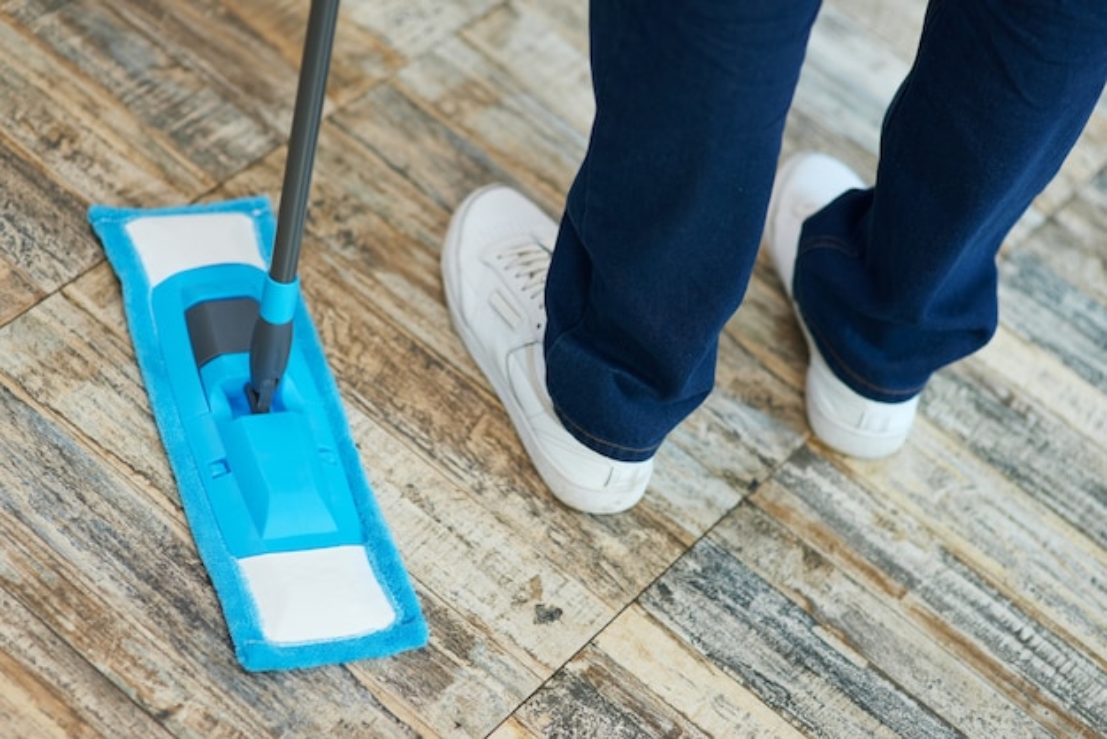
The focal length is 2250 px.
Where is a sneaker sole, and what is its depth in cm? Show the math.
Location: (506, 391)
Endpoints: (446, 232), (584, 511)
Size in the image = sqrt((584 - 446)^2 + (511 - 232)^2) = 311 px
Real size ≈ 23.7 cm
Depth = focal length * real size / size in the image = 2250 * 23.7 / 311 = 171.5 cm
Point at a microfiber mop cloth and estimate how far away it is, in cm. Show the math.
Location: (259, 464)
Endpoints: (160, 209), (347, 658)
Size in the image = sqrt((347 - 160)^2 + (658 - 209)^2) = 486 px
Real size ≈ 35.6 cm
Depth = focal length * real size / size in the image = 2250 * 35.6 / 486 = 164.8 cm
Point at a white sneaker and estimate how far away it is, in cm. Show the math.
Location: (513, 342)
Endpoints: (467, 200), (591, 511)
Size in the image = sqrt((591 - 467)^2 + (511 - 200)^2) = 335 px
Real size ≈ 26.5 cm
Depth = focal length * real size / size in the image = 2250 * 26.5 / 335 = 178.0 cm
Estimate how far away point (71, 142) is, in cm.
182.3
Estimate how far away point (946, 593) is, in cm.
176.1
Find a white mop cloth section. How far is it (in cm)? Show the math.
Location: (317, 594)
Endpoints: (248, 587), (391, 605)
Size in the image = sqrt((391 - 248)^2 + (605 - 587)^2) = 144 px
Real size ≈ 10.3 cm
Depth = focal length * real size / size in the image = 2250 * 10.3 / 144 = 160.9 cm
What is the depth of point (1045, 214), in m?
2.066
